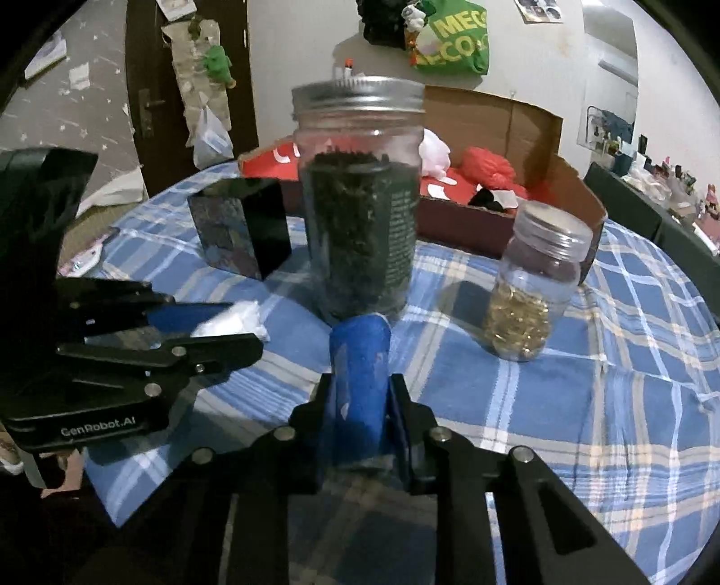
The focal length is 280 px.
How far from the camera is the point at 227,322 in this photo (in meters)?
0.137

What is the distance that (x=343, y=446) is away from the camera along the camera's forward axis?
0.100 meters

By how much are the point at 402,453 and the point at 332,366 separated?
6.1 centimetres

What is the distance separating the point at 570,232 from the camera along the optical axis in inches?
3.51

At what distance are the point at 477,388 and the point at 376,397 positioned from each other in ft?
0.179

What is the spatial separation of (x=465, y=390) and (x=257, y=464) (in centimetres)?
10.2

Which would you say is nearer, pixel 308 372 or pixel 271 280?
pixel 308 372

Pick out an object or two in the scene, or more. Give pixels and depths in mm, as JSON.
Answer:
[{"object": "white roll", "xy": [232, 317], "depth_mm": 138}, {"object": "blue rolled cloth", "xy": [359, 365], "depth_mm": 118}]

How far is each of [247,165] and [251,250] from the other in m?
0.154

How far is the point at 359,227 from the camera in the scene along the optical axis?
0.363ft

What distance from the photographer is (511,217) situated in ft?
0.560

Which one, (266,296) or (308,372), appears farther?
(266,296)

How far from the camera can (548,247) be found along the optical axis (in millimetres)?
96

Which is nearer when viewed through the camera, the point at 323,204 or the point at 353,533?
the point at 353,533

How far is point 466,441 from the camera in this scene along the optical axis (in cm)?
7.3

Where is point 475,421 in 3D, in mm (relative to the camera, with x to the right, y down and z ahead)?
(54, 51, 114)

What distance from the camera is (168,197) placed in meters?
0.389

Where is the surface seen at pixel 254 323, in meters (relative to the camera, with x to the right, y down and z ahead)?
(-0.057, 0.006, 0.140)
